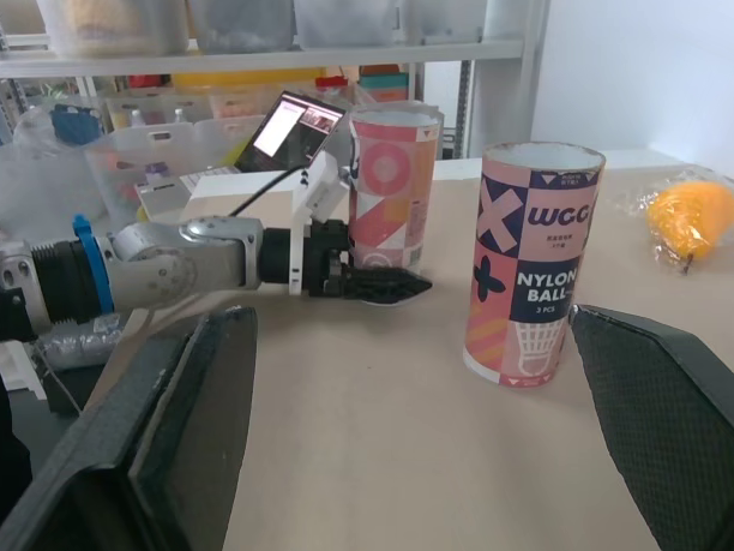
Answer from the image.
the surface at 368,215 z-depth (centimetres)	38.0
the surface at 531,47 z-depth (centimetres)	110.1
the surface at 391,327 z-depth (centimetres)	38.0
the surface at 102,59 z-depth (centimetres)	98.0
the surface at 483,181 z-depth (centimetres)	28.3
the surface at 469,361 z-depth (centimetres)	33.2
